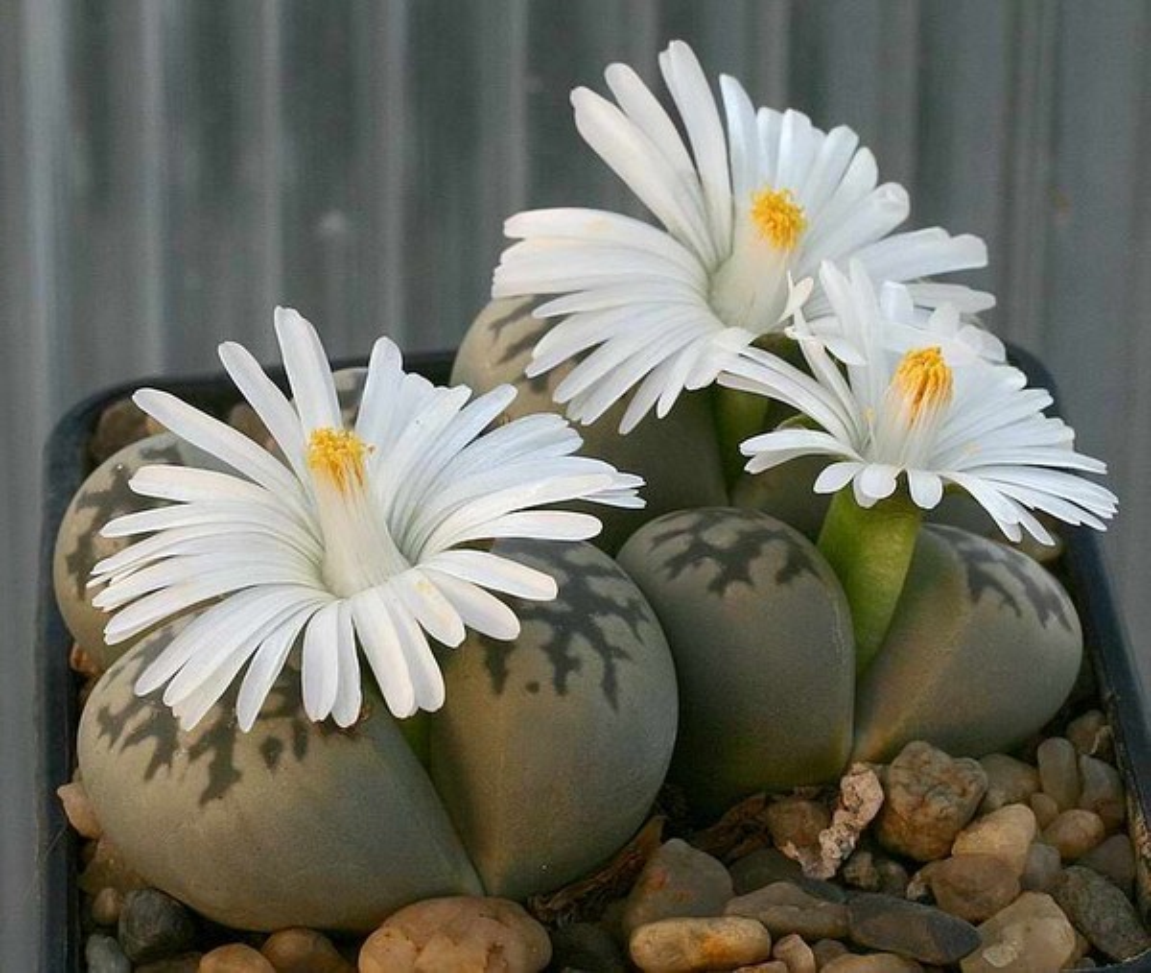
**Question:** What's the distance from my viewpoint to the pebble at pixel (929, 801)? A rough figure will do.
**Answer:** Approx. 196 mm.

**Question:** What's the distance from my viewpoint to the white flower at pixel (340, 532)? A rough figure will do.
**Answer:** Approx. 186 mm.

**Question:** What's the distance from my viewpoint to the brown pebble at pixel (791, 912)? A rough figure will do.
**Answer:** Approx. 188 mm.

